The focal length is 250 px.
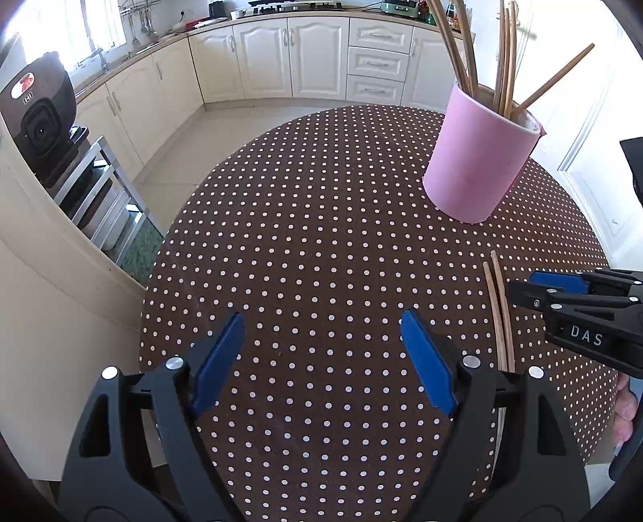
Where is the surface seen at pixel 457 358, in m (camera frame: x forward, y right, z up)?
(0.072, 0.047, -0.039)

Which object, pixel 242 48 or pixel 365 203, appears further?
pixel 242 48

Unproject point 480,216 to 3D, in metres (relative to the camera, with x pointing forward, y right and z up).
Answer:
(0.188, 0.139, 0.028)

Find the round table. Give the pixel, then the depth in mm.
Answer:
(322, 241), 185 mm

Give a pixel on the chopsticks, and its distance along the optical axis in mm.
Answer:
(497, 313), 150 mm

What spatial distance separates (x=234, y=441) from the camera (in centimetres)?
11.2

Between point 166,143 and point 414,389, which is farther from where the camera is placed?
point 166,143

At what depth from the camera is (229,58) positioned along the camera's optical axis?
4.253 ft

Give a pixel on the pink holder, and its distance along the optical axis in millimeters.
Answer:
(478,161), 148 millimeters

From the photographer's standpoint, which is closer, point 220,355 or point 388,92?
point 220,355

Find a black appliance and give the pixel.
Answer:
(38, 117)

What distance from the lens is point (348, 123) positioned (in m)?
0.272

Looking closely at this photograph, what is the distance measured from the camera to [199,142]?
1.392 meters

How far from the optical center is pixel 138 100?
0.953m

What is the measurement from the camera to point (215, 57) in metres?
1.278

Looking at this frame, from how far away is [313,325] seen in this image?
0.506 ft

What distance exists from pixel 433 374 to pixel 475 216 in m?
0.164

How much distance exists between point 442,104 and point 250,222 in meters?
1.809

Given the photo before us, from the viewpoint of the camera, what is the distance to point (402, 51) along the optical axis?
3.750ft

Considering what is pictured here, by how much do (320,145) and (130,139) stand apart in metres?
1.446

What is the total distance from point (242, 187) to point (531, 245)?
284mm
